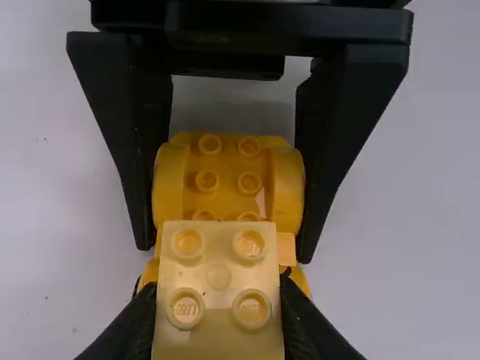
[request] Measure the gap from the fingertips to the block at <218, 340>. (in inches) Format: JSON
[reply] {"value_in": 0.6}
